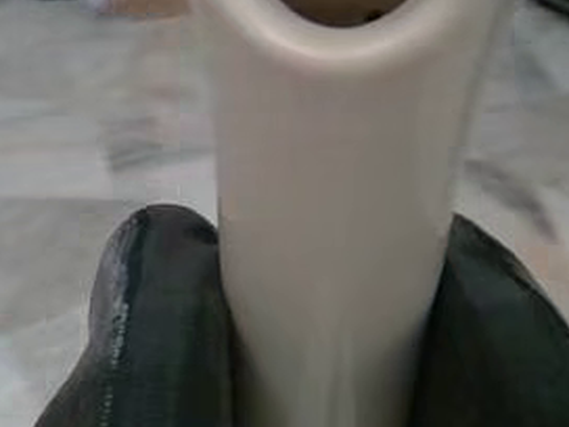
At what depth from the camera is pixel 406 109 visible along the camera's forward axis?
2.48 inches

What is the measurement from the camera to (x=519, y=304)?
0.08 metres

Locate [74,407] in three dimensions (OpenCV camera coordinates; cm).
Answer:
(-1.6, 1.5, 6.4)

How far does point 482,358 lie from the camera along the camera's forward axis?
0.07m

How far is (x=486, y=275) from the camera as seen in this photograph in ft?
0.27

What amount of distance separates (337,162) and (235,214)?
13 millimetres

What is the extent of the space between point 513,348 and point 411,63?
0.087ft

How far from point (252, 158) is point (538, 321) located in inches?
1.15

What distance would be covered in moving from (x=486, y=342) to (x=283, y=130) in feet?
0.09

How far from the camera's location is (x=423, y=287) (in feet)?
0.25

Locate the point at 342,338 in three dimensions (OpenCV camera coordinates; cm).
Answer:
(0.5, 1.1, 7.7)

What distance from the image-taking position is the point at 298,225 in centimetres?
7.0

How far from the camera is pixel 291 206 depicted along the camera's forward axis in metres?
0.07

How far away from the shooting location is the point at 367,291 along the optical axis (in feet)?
0.24

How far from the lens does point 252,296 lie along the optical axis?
7.7cm

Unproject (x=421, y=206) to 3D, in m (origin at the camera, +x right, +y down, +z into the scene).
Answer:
(0.011, -0.001, 0.070)

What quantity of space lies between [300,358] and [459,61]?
0.104 ft
